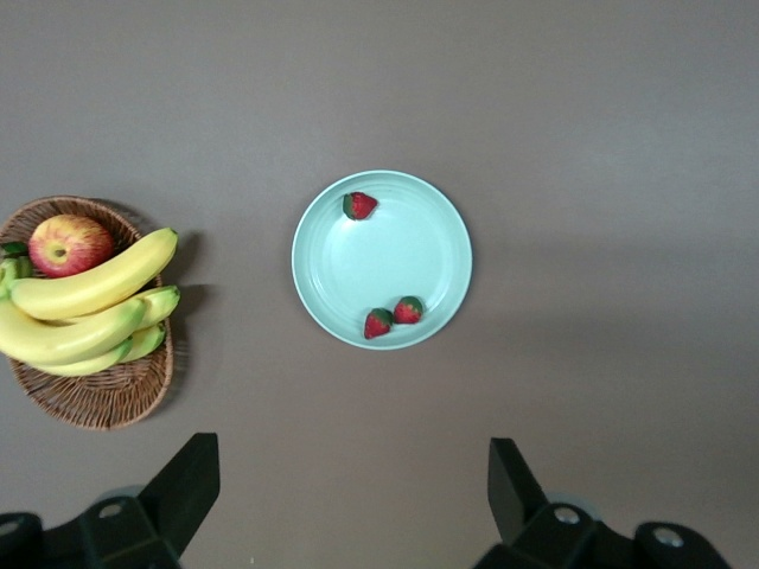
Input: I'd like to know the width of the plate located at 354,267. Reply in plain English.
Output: Approximately 19.8 centimetres.
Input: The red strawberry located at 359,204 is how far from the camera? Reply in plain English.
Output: Its depth is about 49.4 centimetres.
